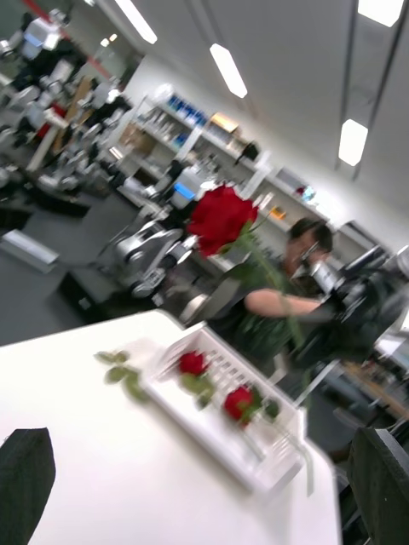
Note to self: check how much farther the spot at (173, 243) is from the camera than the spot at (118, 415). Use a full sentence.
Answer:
The front-to-back separation from the spot at (118, 415) back to the spot at (173, 243) is 1666 mm.
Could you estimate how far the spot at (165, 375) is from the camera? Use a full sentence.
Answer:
From where the picture was taken, the spot at (165, 375) is about 807 mm away.
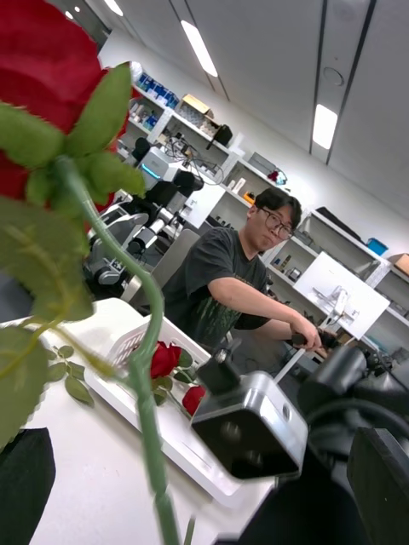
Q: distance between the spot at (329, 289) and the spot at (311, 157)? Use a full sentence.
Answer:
The straight-line distance between the spot at (329, 289) and the spot at (311, 157) is 3438 mm.
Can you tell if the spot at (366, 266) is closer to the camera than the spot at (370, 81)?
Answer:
no
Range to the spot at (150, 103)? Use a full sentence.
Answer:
The spot at (150, 103) has a depth from the camera of 6062 mm.
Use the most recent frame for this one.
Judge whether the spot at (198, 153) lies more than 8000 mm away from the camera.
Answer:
no
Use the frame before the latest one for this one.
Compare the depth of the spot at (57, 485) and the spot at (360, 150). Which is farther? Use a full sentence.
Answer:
Of the spot at (57, 485) and the spot at (360, 150), the one sitting further away is the spot at (360, 150).
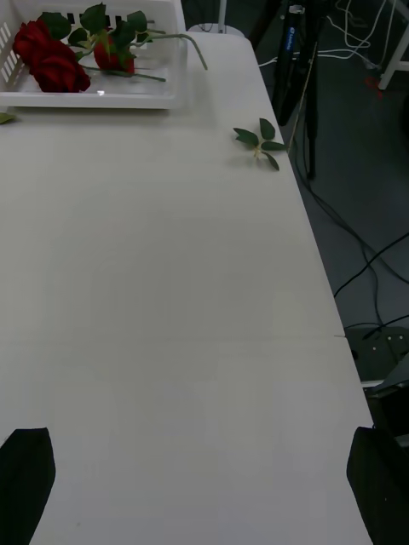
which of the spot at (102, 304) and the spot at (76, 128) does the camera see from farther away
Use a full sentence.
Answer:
When the spot at (102, 304) and the spot at (76, 128) are compared by camera distance, the farther is the spot at (76, 128).
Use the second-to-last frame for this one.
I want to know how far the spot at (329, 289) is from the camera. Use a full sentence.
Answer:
Along the camera's viewing axis, the spot at (329, 289) is 2922 mm out.
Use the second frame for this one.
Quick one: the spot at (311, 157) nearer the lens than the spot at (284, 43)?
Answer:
no
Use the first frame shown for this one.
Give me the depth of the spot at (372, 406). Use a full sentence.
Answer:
The spot at (372, 406) appears at a camera distance of 4406 mm.
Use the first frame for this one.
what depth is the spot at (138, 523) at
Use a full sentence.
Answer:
The spot at (138, 523) lies at roughly 467 mm from the camera.
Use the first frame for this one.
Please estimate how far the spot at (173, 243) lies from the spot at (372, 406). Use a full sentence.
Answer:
The Euclidean distance from the spot at (173, 243) to the spot at (372, 406) measures 3806 mm.
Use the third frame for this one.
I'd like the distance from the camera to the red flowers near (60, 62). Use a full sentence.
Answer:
Seen from the camera, the red flowers near (60, 62) lies at a depth of 592 mm.
